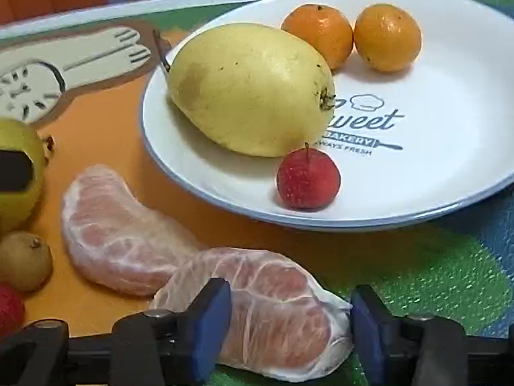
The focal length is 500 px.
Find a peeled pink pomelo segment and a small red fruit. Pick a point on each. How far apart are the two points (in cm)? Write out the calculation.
Peeled pink pomelo segment: pixel (123, 245), depth ≈ 19.4 cm
Small red fruit: pixel (309, 179), depth ≈ 20.3 cm
Gap in the image plane ≈ 8.0 cm
Depth gap = 20.3 - 19.4 = 0.9 cm
Distance = √(gap in the image plane² + depth gap²) = √(8.0² + 0.9²) = 8.1 cm
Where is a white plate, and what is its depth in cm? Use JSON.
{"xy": [425, 142], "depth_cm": 23.9}
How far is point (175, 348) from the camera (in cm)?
9.3
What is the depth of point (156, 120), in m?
0.230
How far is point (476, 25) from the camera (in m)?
0.268
